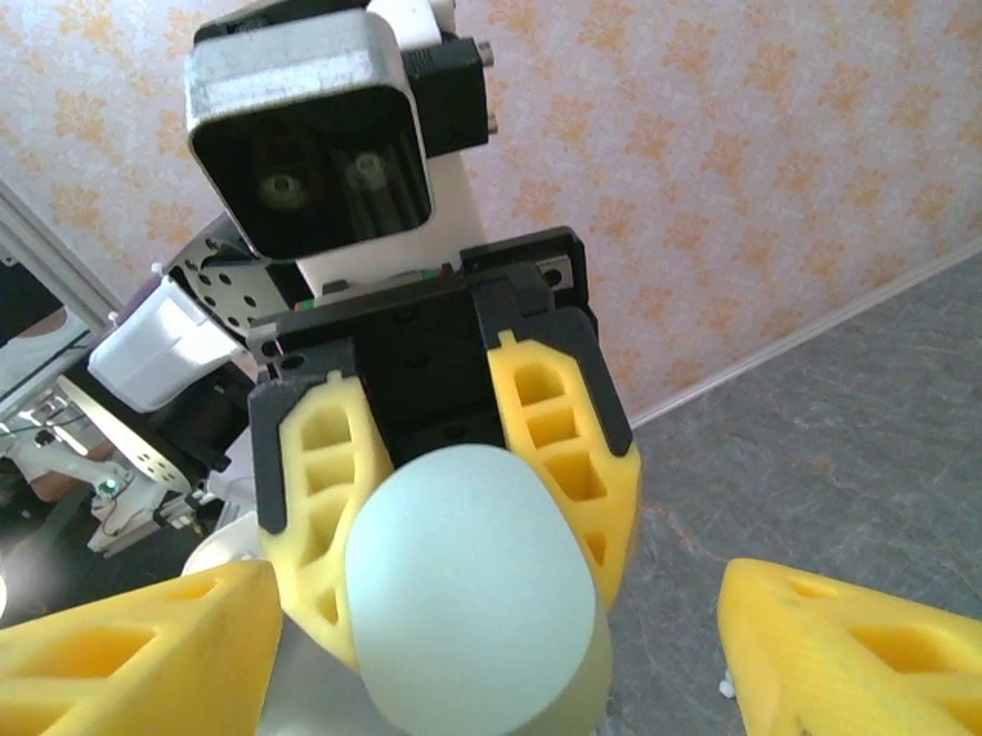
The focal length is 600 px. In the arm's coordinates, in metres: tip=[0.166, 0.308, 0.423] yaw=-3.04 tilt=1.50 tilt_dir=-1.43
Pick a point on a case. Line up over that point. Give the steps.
Case: pixel (468, 598)
Going straight down, the gripper lands at: (501, 590)
Offset right in the picture ≈ -0.006 m
Offset up in the picture ≈ 0.000 m
Picture right, in the arm's axes = (cos(yaw), sin(yaw)) = (cos(-3.04), sin(-3.04)) = (-0.995, -0.101)
Picture up, in the arm's axes = (-sin(yaw), cos(yaw)) = (0.101, -0.995)
Move = offset right · picture right + offset up · picture up = -0.006 · (-0.995, -0.101) + 0.000 · (0.101, -0.995) = (0.006, 0.001) m
New position = tip + move = (0.166, 0.308) + (0.006, 0.001) = (0.172, 0.309) m
Distance to move = √(0.006² + 0.001²) = 0.006 m
Lined up before the move (within 0.02 m)? 0.006 < 0.02, so yes
